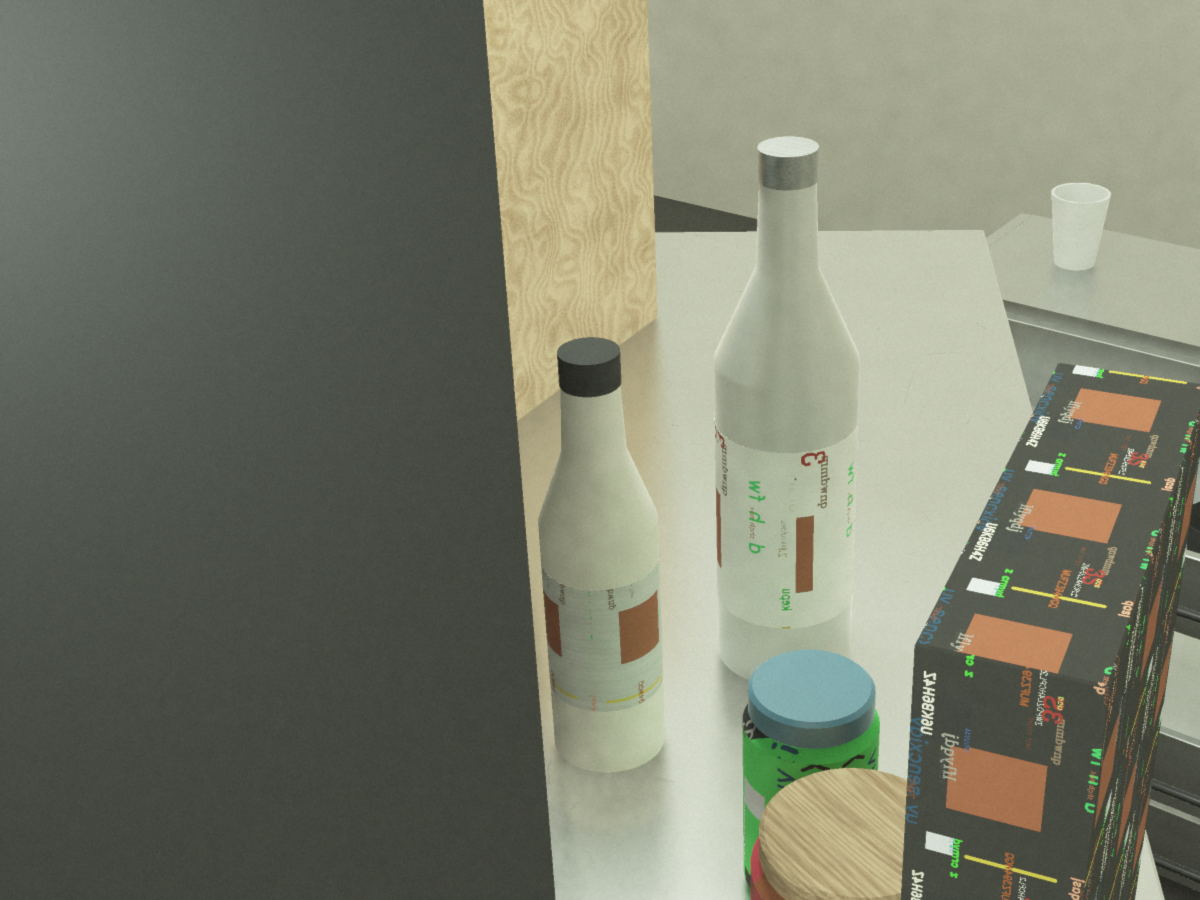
Prompt: Given the bottle at pixel (x=601, y=575) and the spot at pixel (x=638, y=164), return the one closer to the camera.
Response: bottle at pixel (x=601, y=575)

Prompt: Is the spot at pixel (x=354, y=406) nearer than 110 cm to the camera or not?
Response: yes

Prompt: Measure the straight-line distance from the spot at pixel (x=6, y=392) to the bottle at pixel (x=601, y=575). I need it in centimetres. Number only.
Response: 41.5

Prompt: Give me the depth of the spot at pixel (x=1011, y=215). I need it in centimetres. Number only.
Response: 337.3

